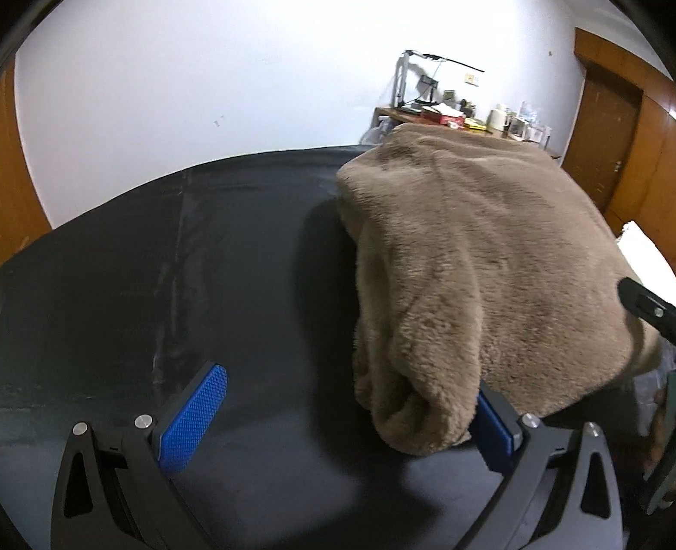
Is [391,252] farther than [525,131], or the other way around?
[525,131]

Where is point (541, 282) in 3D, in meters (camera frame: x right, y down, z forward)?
(0.099, 0.003, 0.097)

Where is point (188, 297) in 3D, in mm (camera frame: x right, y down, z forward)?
(-106, 15, 162)

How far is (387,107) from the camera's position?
1427 mm

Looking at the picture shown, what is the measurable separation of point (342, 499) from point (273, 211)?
23.8 cm

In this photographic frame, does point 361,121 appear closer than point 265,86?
No

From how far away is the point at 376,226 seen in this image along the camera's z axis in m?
0.135

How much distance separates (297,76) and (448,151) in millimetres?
1414

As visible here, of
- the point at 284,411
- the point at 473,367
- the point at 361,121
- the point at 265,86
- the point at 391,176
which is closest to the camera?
the point at 473,367

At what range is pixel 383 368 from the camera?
4.19 inches

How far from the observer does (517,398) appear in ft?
0.265

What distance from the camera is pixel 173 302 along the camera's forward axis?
15.8 centimetres

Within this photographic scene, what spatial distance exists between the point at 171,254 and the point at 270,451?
178 millimetres

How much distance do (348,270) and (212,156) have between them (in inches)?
56.96

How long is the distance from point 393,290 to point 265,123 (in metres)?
1.498

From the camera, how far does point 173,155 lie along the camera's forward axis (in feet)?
3.685

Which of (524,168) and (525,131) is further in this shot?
(525,131)

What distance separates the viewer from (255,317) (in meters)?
0.156

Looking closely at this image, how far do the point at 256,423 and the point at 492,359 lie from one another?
0.116 metres

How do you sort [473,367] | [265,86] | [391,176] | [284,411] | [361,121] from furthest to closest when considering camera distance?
[361,121] → [265,86] → [391,176] → [284,411] → [473,367]

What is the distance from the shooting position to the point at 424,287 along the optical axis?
0.332ft

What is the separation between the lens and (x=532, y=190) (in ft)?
0.416

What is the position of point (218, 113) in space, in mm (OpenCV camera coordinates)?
(-641, -881, 1094)
